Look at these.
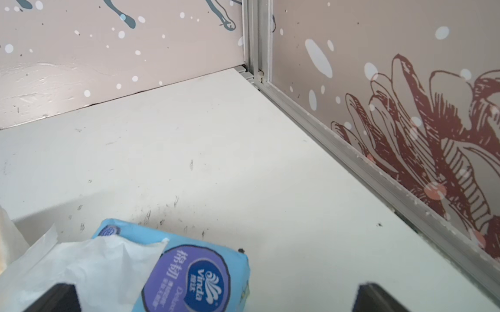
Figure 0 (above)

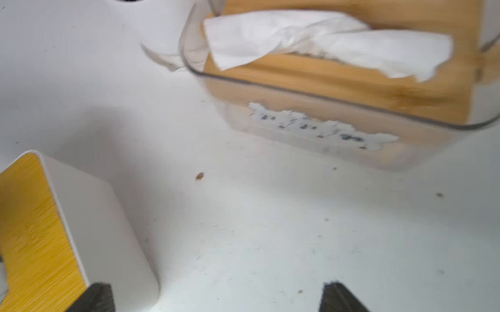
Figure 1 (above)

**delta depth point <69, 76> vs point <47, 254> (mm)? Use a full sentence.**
Point <69, 76> sits deeper in the scene than point <47, 254>, by 153 millimeters.

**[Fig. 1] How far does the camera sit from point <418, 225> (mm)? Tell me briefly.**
Measured from the camera, point <418, 225> is 243 millimeters away.

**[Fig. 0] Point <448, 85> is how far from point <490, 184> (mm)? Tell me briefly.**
The distance separating point <490, 184> and point <448, 85> is roughly 88 millimeters.

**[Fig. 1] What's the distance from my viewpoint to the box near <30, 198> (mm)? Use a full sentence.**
The image puts the box near <30, 198> at a depth of 186 millimeters.

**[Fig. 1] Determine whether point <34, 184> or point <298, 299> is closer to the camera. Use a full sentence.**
Between point <34, 184> and point <298, 299>, the one more in the foreground is point <34, 184>.

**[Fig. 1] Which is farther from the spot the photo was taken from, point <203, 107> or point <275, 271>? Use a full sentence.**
Of the two, point <203, 107> and point <275, 271>, the farther is point <203, 107>.

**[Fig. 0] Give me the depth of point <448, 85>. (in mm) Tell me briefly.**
Point <448, 85> has a depth from the camera of 292 millimeters.

